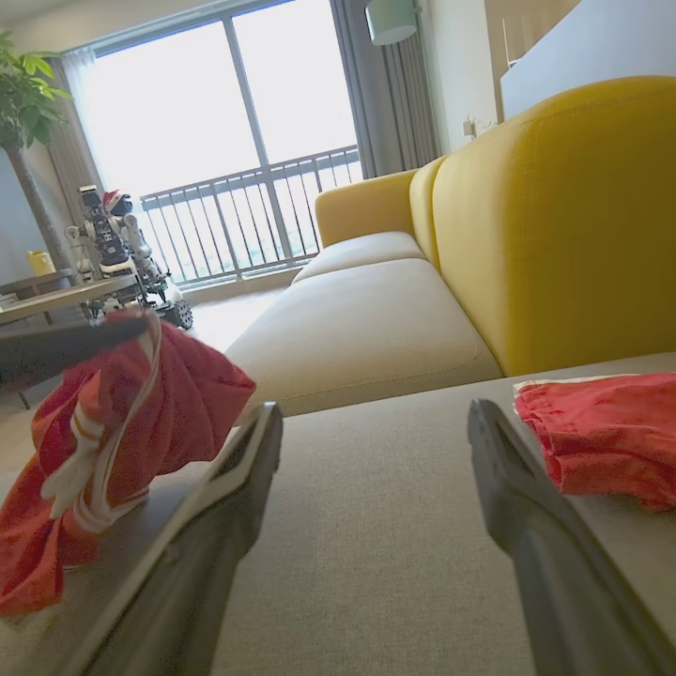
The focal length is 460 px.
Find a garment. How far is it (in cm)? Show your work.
Pixel: (114, 423)
Edges: (1, 618), (192, 337)
Size in the image = √((192 − 1)² + (618 − 337)²) = 340 px
Real size ≈ 21.7 cm
Depth = focal length × real size ÷ size in the image = 460 × 21.7 ÷ 340 = 29.4 cm
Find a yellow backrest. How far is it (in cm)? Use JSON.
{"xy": [583, 216], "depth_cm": 58.5}
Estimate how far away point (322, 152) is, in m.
3.75
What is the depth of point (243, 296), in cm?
395.7
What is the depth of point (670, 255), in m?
0.59
